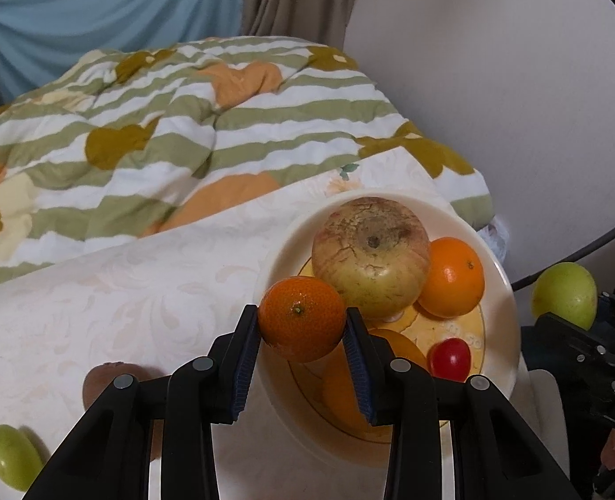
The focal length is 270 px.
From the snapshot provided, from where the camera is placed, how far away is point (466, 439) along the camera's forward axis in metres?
0.050

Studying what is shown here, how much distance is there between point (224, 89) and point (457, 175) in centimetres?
53.4

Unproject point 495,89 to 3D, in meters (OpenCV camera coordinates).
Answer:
(0.480, -0.400, 0.476)

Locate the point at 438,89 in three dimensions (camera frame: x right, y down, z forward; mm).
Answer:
(396, -479, 644)

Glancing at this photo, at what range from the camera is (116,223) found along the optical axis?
0.318m

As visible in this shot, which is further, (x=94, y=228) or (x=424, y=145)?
(x=424, y=145)

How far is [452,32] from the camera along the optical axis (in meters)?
0.495

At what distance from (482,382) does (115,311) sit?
20.7 cm

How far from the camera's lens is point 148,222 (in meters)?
0.345

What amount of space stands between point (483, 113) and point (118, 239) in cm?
84.0

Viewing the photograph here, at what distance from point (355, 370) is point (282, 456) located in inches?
3.92

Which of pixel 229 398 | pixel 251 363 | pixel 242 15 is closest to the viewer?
pixel 229 398

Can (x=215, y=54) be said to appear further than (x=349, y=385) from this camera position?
Yes

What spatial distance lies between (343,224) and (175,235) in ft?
0.450

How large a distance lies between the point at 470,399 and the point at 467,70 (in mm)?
804

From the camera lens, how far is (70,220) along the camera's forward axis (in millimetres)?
346

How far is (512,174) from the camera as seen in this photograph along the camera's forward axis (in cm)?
53.1

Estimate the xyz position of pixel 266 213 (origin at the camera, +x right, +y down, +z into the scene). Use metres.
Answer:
(-0.034, -0.030, 0.225)

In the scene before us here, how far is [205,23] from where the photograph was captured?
0.847 m

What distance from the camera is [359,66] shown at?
3.020 ft

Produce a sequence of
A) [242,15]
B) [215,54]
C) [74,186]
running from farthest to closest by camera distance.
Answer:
1. [242,15]
2. [215,54]
3. [74,186]

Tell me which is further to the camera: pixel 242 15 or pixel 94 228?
pixel 242 15

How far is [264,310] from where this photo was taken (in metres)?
0.103
